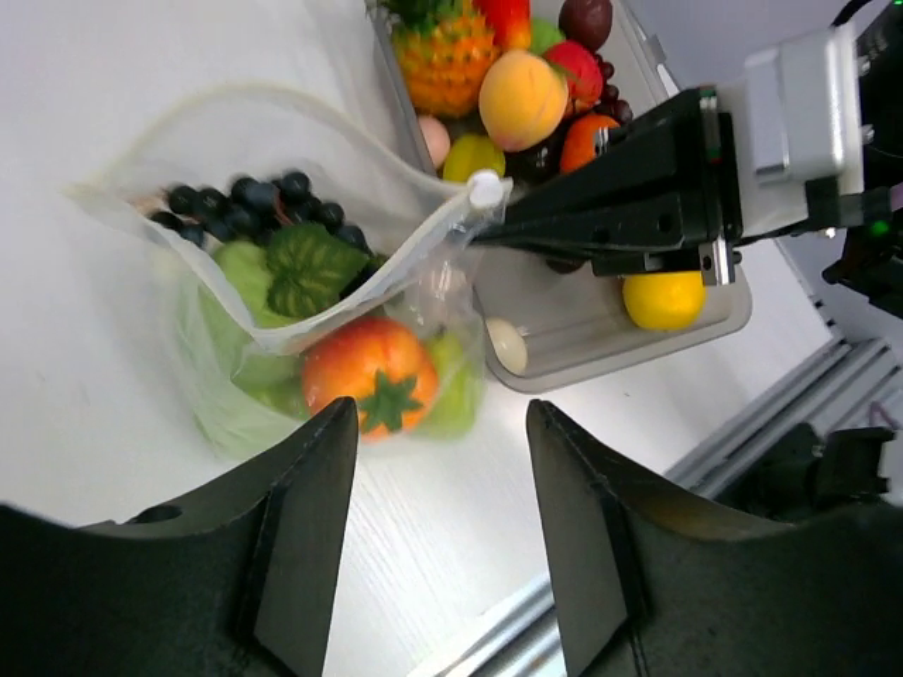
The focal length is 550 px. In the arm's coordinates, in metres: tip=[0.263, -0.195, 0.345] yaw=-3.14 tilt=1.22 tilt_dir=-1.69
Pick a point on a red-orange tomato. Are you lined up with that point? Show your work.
Red-orange tomato: pixel (371, 360)
Spot straight below the gripper: (318, 492)
Gap right in the picture ~ 0.007 m
Gap up in the picture ~ 0.063 m
Picture right, in the arm's axes = (cos(yaw), sin(yaw)) = (cos(-3.14), sin(-3.14)) = (-1.000, -0.002)
Picture up, in the arm's axes = (-sin(yaw), cos(yaw)) = (0.002, -1.000)
Move = gap right * picture right + gap up * picture up = 0.007 * (-1.000, -0.002) + 0.063 * (0.002, -1.000) = (-0.007, -0.063) m
Goal = tip + move = (0.263, -0.195) + (-0.007, -0.063) = (0.256, -0.258) m
Distance to move = sqrt((-0.007)**2 + (-0.063)**2) = 0.063 m
Lined up (within 0.02 m)? 0.063 >= 0.02, so no
